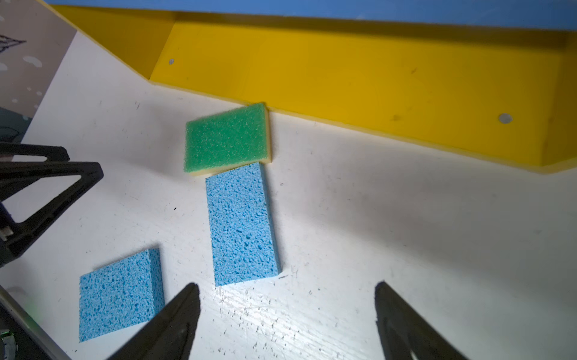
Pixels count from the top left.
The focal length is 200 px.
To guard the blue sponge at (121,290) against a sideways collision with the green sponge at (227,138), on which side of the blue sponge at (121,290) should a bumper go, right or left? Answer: right
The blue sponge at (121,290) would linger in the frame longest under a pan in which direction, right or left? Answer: left
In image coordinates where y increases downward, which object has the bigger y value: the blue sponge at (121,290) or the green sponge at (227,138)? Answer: the blue sponge
